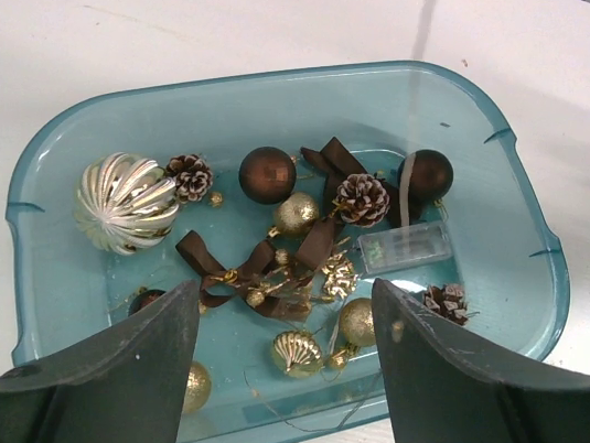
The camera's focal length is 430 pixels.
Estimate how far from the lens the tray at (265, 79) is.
The camera is 32.9 cm from the tray at (265, 79).

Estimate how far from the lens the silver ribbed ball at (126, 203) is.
The camera is 29.4 cm from the silver ribbed ball at (126, 203).

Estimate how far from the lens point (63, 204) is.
The camera is 29.7 cm from point (63, 204).

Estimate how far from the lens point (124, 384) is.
The camera is 8.1 cm from point (124, 384).

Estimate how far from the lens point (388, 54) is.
The camera is 46.2 cm from point (388, 54).

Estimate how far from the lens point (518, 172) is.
The camera is 33.3 cm from point (518, 172).

